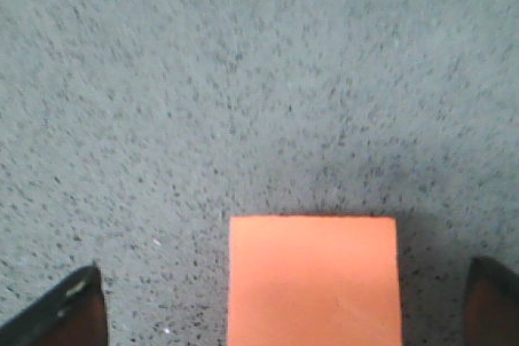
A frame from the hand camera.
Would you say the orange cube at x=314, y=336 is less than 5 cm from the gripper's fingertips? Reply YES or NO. NO
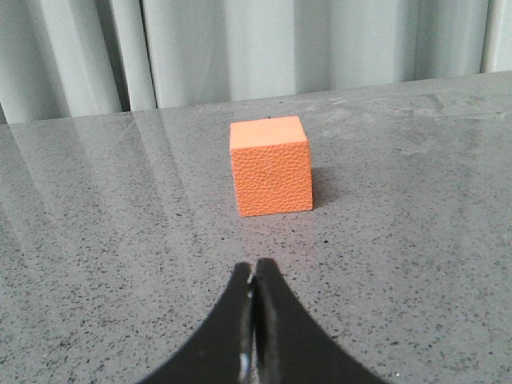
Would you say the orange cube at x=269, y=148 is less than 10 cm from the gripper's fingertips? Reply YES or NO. NO
